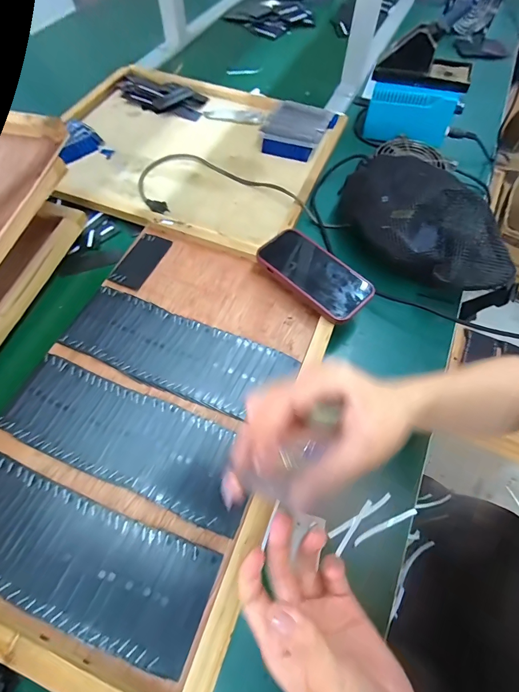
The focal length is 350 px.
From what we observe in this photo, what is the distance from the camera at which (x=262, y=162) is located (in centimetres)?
64.0

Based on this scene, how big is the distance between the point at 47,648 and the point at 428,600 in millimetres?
423

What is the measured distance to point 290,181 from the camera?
1.985 feet

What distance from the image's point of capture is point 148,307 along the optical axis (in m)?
0.439

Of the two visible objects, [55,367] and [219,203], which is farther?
[219,203]

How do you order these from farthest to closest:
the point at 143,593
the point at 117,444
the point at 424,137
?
the point at 424,137, the point at 117,444, the point at 143,593

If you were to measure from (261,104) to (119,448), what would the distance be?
2.366ft

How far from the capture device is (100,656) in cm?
28.6

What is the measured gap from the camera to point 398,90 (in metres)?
0.598

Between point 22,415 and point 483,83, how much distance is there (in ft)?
3.545

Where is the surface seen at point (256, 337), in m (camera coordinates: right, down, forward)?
(-0.003, -0.011, 0.429)

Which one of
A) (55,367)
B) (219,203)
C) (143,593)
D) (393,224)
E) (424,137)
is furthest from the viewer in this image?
(424,137)

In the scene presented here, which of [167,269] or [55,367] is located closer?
[55,367]

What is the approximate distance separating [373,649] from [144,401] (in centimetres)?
28.9

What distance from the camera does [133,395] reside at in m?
0.384

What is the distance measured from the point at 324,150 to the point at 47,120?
0.429 m

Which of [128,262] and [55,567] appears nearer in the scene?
[55,567]

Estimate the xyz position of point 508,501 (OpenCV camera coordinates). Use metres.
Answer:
(0.803, 0.500, 1.115)

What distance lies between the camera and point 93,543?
319mm

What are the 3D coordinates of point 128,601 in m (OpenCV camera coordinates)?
(-0.113, 0.221, 0.299)

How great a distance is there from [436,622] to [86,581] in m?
0.408

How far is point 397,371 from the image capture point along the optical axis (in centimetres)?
44.3

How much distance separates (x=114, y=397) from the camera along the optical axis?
0.381 m
